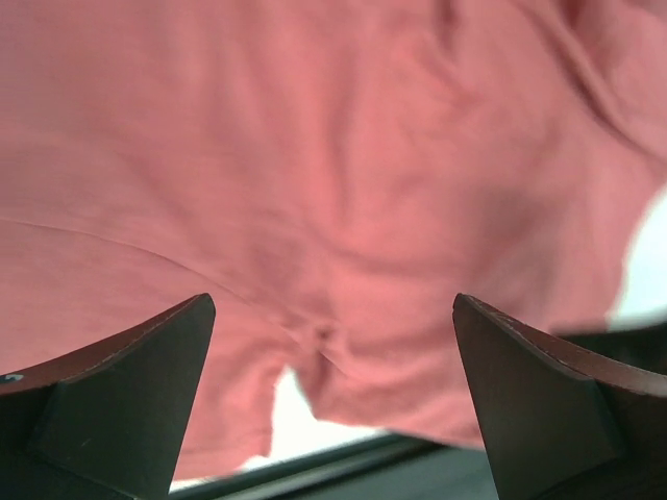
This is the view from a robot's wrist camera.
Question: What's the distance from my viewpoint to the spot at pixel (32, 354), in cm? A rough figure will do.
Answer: 20 cm

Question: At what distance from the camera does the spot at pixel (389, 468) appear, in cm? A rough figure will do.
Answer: 34 cm

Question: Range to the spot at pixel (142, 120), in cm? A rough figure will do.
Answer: 19 cm

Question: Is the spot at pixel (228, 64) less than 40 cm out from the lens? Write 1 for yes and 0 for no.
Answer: 1

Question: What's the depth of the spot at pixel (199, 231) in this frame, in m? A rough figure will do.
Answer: 0.22 m

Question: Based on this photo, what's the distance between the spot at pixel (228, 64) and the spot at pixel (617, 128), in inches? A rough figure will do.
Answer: 13 in

